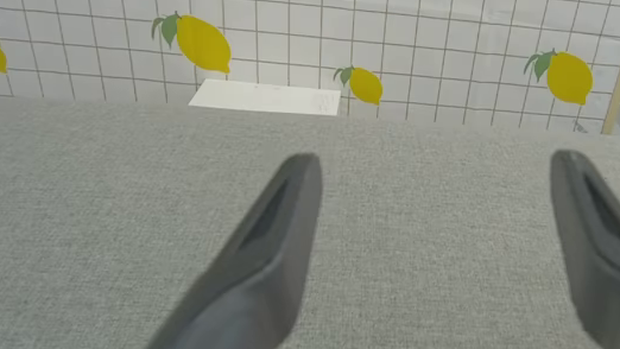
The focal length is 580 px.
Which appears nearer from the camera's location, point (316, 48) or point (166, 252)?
point (166, 252)

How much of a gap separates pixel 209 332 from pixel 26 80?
3.390 ft

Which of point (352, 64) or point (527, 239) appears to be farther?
point (352, 64)

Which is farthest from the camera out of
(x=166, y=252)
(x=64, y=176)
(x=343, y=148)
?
(x=343, y=148)

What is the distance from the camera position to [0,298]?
0.908ft

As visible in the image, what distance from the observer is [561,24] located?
83.1cm

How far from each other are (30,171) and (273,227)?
1.032 feet

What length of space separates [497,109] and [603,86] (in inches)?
7.12

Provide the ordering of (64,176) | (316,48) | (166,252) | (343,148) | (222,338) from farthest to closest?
(316,48) → (343,148) → (64,176) → (166,252) → (222,338)

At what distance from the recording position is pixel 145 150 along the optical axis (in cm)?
38.4

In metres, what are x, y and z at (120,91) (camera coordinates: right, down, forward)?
(-0.301, -0.137, 0.987)

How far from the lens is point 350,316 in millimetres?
261

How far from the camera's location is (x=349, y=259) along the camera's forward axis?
0.950 ft

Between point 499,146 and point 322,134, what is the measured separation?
12.7cm

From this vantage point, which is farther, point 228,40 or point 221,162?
point 228,40

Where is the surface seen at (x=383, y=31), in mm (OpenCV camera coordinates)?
(111, -223, 875)

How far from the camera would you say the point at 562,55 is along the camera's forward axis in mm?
859

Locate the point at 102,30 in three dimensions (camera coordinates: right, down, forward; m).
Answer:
(-0.312, -0.223, 0.929)

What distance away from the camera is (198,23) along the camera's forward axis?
2.968ft

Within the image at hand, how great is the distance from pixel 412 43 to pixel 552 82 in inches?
9.49

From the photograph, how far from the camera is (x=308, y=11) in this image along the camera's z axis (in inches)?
34.33

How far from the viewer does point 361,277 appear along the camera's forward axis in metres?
0.28

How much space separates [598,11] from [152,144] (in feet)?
2.36
